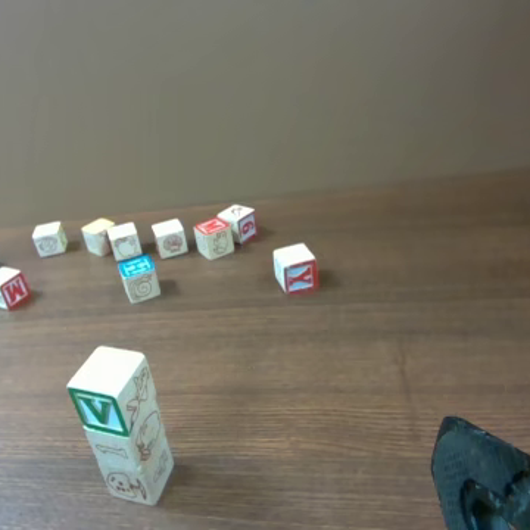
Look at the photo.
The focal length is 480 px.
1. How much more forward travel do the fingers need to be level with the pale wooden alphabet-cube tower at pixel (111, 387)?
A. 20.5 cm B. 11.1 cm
B.
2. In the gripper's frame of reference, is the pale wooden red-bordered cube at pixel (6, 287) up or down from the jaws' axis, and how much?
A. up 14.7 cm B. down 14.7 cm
B.
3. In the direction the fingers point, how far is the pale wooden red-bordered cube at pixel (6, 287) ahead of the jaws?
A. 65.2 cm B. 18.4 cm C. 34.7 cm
C.
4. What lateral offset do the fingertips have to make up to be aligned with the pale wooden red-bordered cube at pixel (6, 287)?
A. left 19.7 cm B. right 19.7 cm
A.
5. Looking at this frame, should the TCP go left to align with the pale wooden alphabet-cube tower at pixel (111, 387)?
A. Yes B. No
A.
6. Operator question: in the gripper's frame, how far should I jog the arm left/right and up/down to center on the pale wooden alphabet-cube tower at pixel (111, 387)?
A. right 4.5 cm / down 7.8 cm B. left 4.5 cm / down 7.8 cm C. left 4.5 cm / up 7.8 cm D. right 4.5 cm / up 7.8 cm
B.
